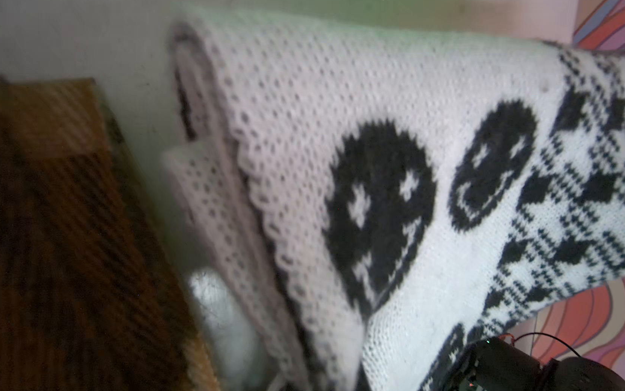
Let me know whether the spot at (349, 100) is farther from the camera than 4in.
no
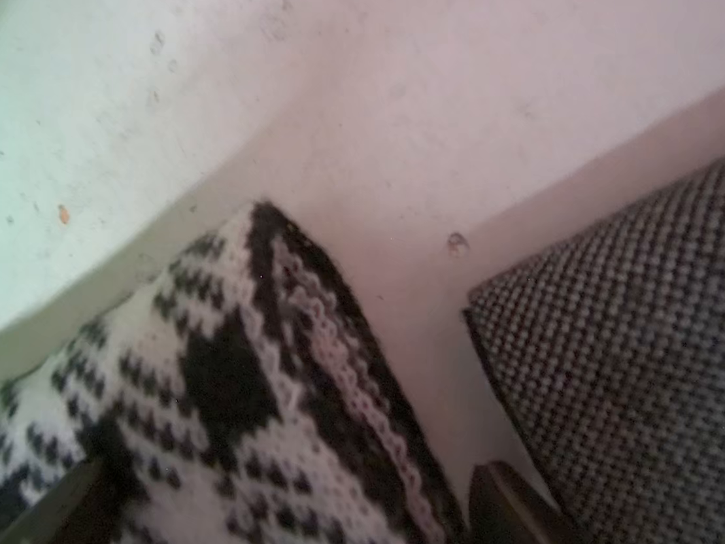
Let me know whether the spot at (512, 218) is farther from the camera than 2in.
yes
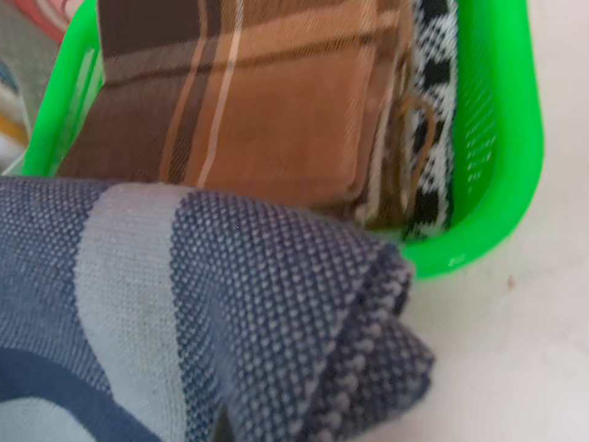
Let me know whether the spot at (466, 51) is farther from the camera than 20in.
no
